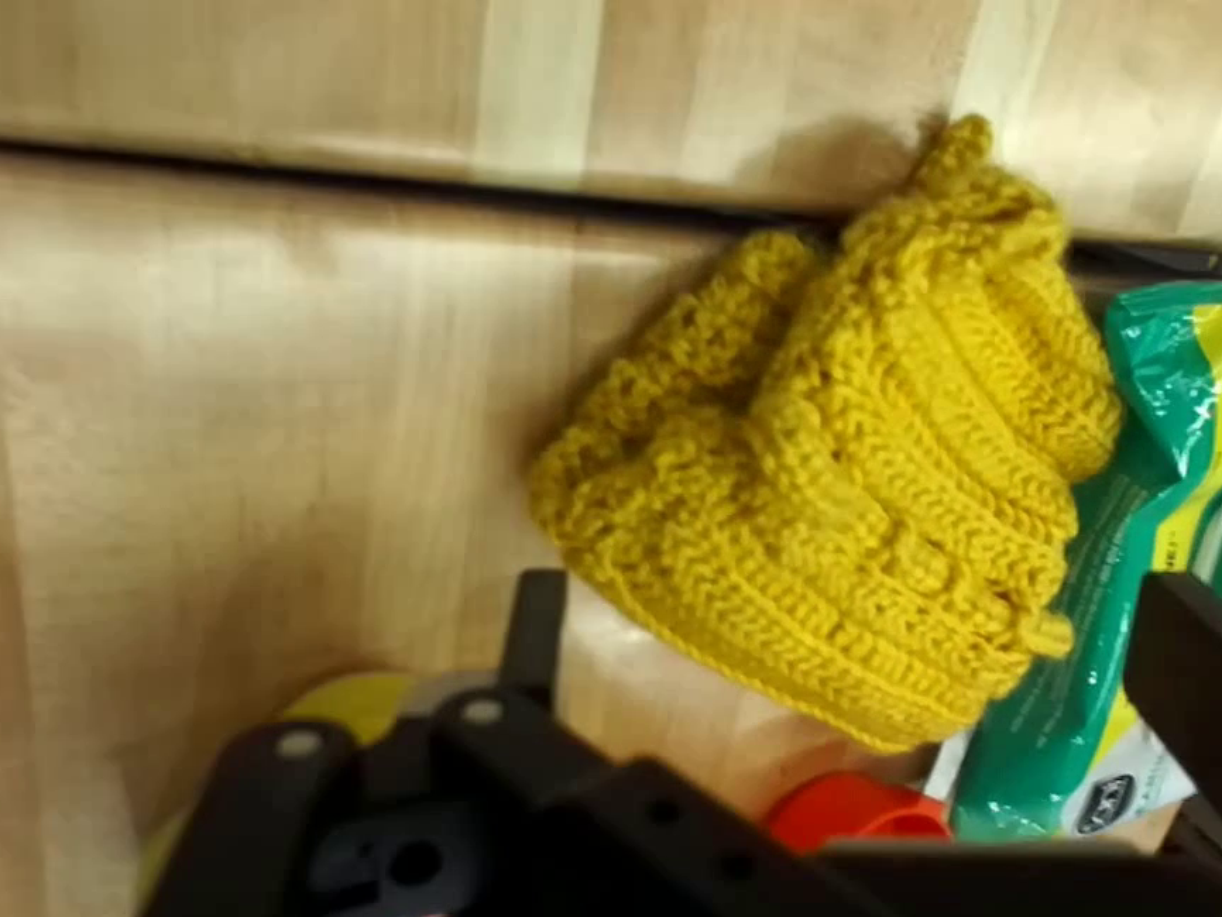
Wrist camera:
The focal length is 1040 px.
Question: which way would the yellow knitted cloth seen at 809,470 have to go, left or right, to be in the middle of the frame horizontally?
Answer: Left

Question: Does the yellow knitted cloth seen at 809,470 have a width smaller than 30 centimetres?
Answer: Yes

